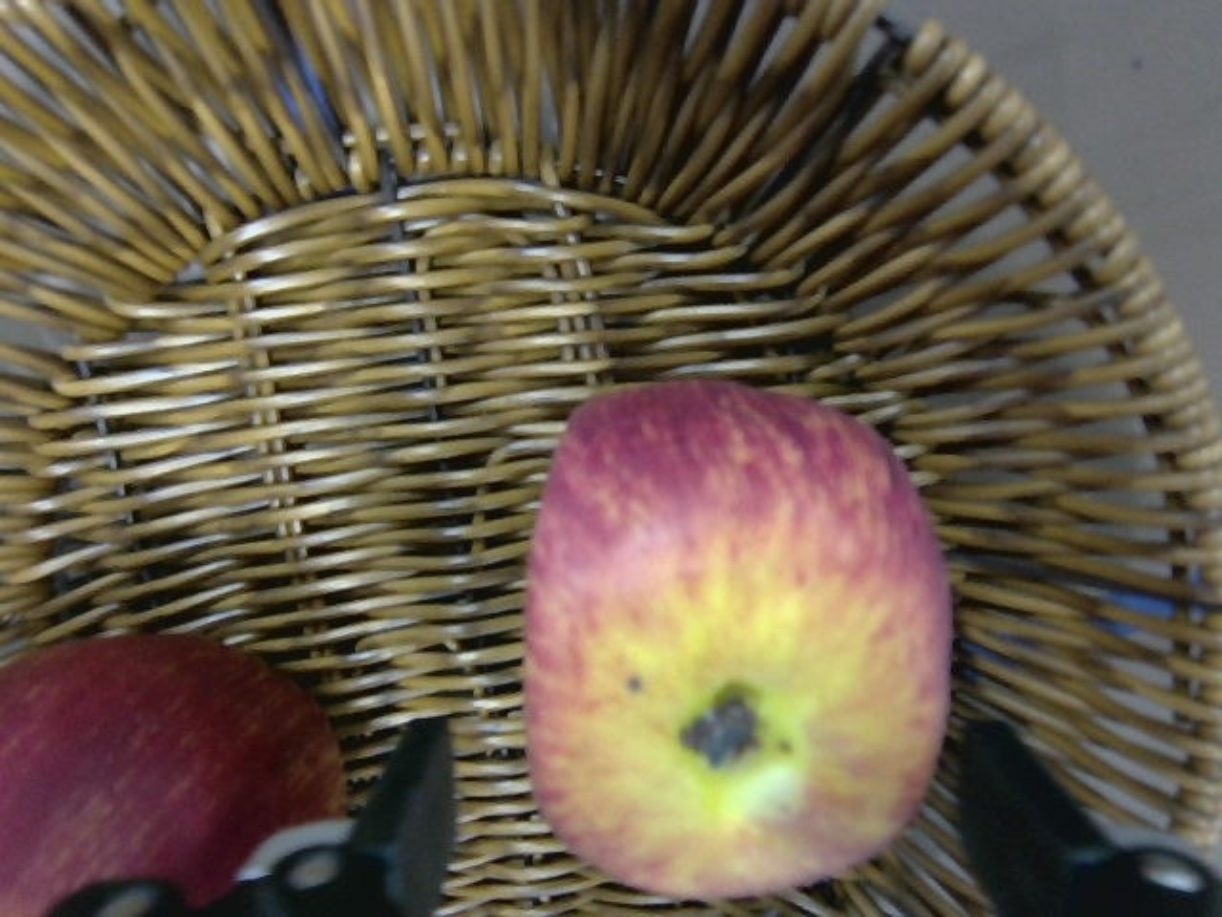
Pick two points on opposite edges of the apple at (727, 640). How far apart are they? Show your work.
Actual span ≈ 5.9 cm
Endpoints: (525, 634), (949, 647)
Span in pixels = √((949 - 525)² + (647 - 634)²) = 424 px
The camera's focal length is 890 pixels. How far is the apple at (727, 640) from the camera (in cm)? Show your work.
Depth = focal length · actual span / span in pixels = 890 · 5.9 / 424 = 12.4 cm
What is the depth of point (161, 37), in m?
0.133
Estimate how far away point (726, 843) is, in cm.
12.1
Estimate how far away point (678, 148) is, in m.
0.152
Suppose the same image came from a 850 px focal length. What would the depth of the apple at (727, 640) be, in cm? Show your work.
Depth = focal length · actual span / span in pixels = 850 · 5.9 / 424 = 11.8 cm
